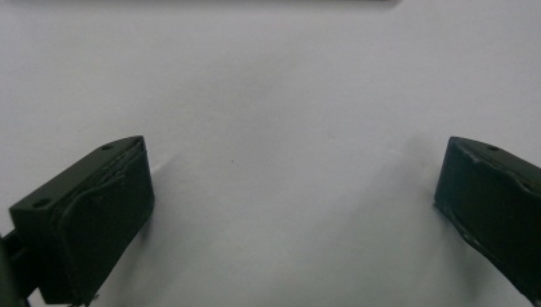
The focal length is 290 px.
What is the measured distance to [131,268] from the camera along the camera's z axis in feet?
0.279

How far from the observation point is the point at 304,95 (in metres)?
0.109

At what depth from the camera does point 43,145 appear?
100mm

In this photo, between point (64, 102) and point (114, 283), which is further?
point (64, 102)

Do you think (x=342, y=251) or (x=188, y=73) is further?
(x=188, y=73)

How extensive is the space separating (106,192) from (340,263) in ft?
0.214

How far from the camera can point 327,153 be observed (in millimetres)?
100

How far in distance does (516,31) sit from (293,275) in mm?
139

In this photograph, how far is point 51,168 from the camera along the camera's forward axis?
97mm

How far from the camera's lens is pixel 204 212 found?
91 millimetres

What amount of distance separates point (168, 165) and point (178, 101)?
0.084 feet

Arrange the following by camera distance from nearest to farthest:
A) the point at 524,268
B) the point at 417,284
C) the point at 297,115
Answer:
the point at 524,268, the point at 417,284, the point at 297,115

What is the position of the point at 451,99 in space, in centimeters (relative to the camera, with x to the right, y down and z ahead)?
(6.9, -2.0, 10.9)

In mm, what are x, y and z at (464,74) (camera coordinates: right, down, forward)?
(77, -32, 113)

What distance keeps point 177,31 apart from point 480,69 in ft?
0.410

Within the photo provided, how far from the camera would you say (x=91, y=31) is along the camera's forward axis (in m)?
0.121

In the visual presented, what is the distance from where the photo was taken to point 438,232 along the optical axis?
0.089 metres

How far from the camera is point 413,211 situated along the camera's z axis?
0.301ft

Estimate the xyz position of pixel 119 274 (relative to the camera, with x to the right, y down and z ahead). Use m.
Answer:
(-0.044, 0.035, 0.084)

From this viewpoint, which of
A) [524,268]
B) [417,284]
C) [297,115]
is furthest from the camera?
[297,115]

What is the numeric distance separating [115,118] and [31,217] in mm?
61

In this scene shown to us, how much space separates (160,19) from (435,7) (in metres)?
0.123

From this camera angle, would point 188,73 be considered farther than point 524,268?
Yes
